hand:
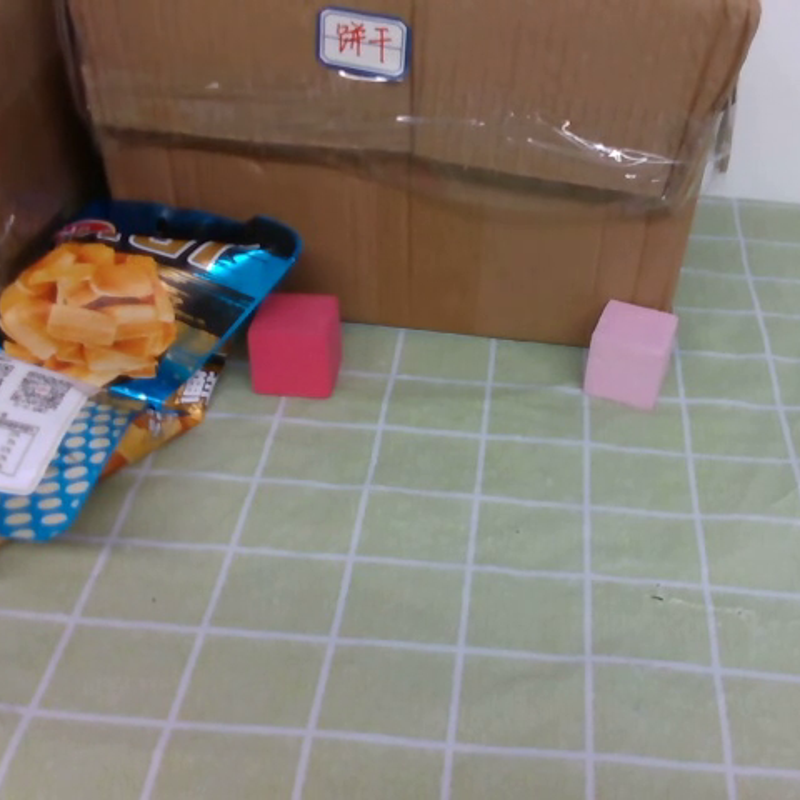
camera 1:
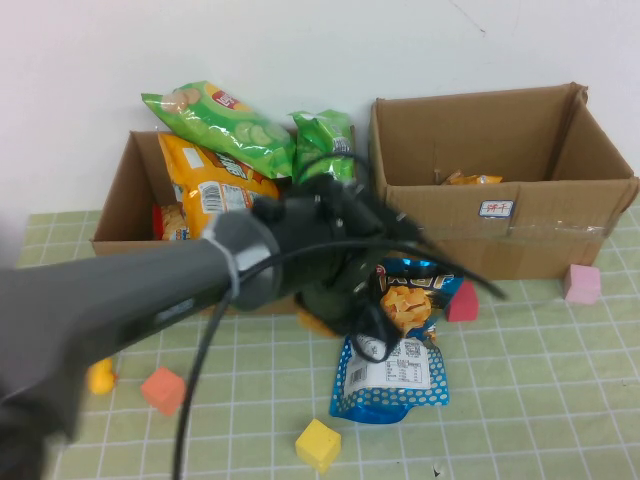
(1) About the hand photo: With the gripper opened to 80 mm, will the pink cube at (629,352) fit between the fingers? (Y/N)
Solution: Y
